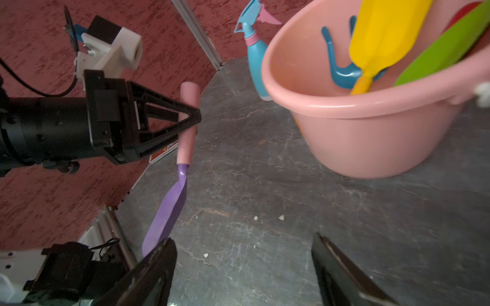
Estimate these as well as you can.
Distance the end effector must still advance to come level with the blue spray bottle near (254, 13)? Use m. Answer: 0.368 m
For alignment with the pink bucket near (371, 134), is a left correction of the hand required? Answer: No
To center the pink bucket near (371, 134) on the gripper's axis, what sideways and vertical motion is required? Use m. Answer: Right by 0.118 m, up by 0.029 m
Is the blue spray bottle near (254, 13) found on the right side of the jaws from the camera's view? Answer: Yes
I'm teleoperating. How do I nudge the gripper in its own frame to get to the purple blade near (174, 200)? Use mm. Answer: Left by 76 mm, down by 44 mm, forward by 84 mm
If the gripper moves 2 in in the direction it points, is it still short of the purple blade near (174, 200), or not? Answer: Yes
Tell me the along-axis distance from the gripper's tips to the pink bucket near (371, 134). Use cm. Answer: 8.5 cm
